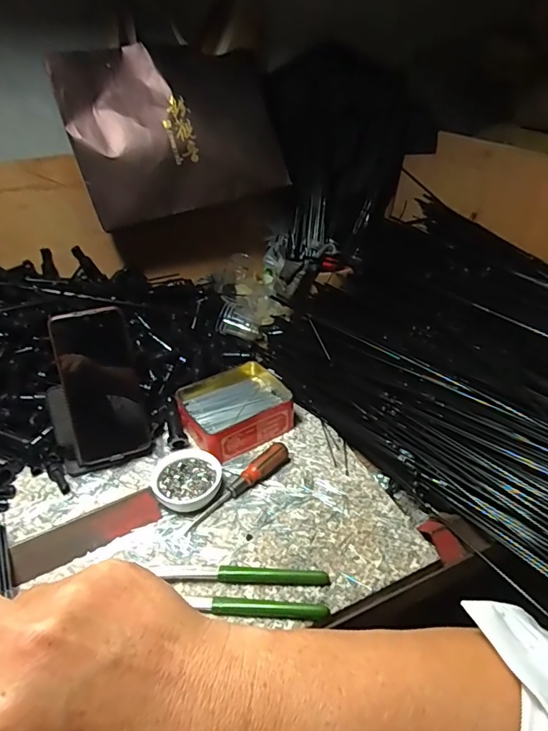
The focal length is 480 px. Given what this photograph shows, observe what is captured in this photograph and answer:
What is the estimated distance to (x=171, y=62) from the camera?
654 mm

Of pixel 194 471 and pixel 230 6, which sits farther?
pixel 230 6

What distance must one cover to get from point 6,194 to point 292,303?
0.440m

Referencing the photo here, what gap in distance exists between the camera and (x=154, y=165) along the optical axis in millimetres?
656

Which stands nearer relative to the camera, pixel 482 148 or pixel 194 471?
pixel 194 471

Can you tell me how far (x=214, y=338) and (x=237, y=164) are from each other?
259 mm

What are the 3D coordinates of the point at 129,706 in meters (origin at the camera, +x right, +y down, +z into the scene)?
(-0.046, 0.109, 0.154)

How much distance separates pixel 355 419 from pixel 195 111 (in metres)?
0.469

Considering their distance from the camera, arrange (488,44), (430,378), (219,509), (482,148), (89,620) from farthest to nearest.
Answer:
1. (488,44)
2. (482,148)
3. (430,378)
4. (219,509)
5. (89,620)

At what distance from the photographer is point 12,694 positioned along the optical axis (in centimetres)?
14.2

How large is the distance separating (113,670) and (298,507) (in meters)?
0.364

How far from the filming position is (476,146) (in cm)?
68.1

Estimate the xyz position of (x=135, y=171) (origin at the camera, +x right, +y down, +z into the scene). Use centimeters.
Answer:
(-18.9, -26.5, 65.3)

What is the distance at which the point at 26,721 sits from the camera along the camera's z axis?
140 millimetres

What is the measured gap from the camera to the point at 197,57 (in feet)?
2.240

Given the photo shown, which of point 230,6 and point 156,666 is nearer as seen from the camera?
point 156,666

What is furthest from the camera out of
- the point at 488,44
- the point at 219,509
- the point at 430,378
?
the point at 488,44

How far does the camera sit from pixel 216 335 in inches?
29.77

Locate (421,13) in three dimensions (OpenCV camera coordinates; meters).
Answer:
(0.239, -0.573, 0.779)

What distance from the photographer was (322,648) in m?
0.186

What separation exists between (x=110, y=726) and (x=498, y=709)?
0.457ft

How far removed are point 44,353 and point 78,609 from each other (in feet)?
1.689

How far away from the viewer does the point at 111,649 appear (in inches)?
6.28
